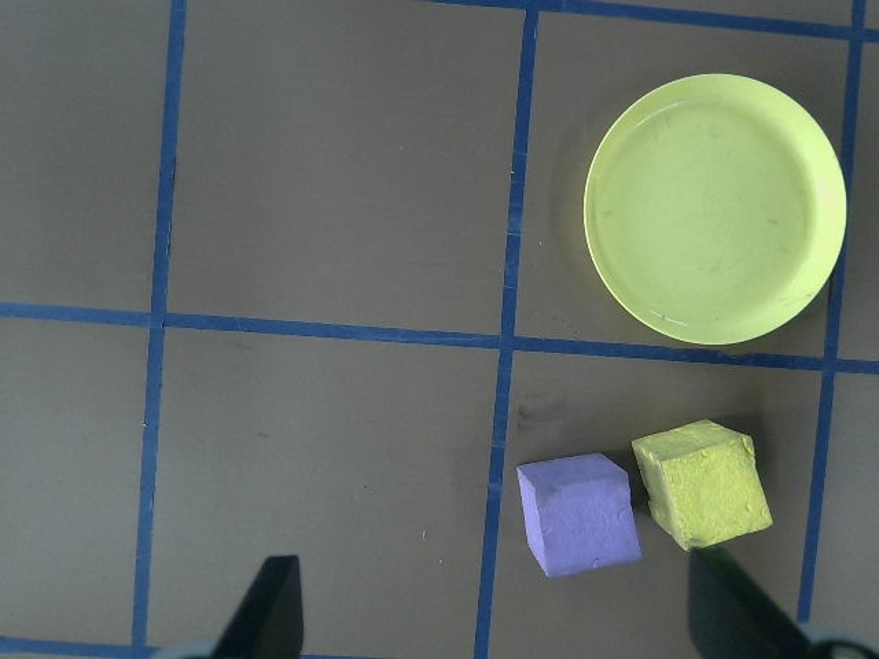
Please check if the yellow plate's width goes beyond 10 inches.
No
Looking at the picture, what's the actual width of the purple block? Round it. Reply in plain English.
My estimate is 3 inches.
